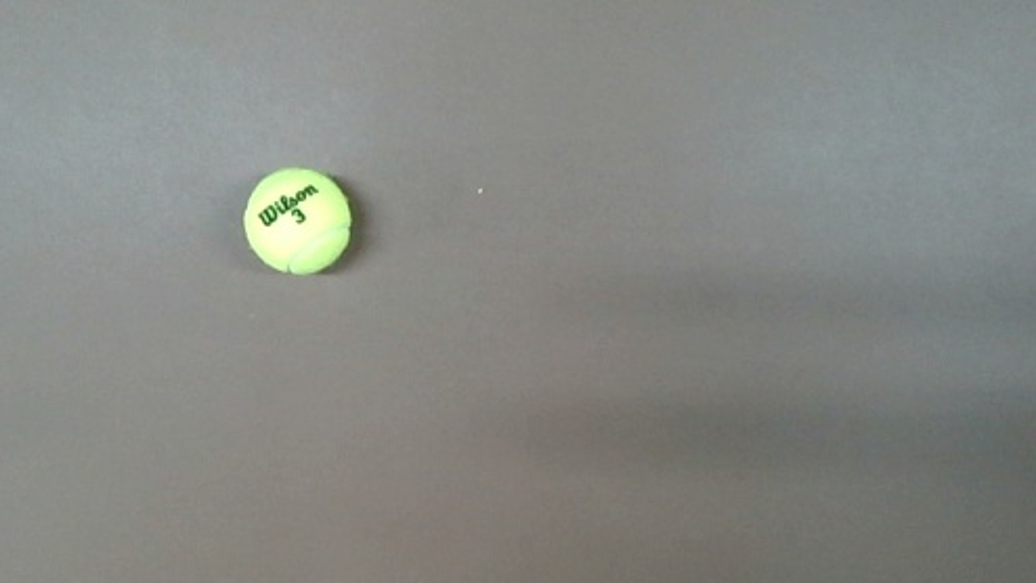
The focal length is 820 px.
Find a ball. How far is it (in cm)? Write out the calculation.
Pixel: (296, 221)
Opposite edges: (244, 221), (351, 221)
Size in pixels = 351 - 244 = 107 px
Actual size: about 6.9 cm
Distance from the camera = focal length * actual size / size in pixels = 820 * 6.9 / 107 = 52.9 cm
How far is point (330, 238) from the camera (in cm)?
52.1
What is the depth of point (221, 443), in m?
0.603
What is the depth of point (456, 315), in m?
0.578
